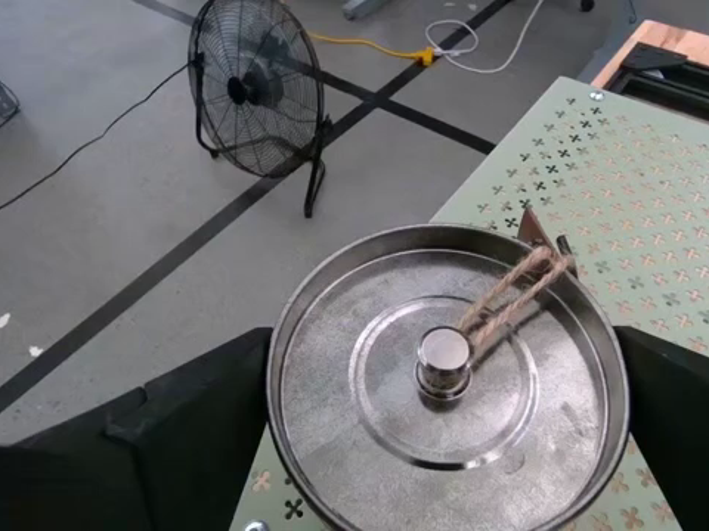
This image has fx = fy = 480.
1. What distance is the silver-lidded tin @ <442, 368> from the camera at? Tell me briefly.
Estimated at 3.7 in.
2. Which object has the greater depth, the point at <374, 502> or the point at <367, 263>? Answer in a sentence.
The point at <367, 263> is deeper.
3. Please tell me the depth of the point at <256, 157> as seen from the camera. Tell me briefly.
Estimated at 64.0 in.
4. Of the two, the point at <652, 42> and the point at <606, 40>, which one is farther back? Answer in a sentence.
I'd go with the point at <606, 40>.
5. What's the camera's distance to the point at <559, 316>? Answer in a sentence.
I'd estimate 4.2 in.
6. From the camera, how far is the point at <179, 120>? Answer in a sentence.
Its depth is about 76.5 in.
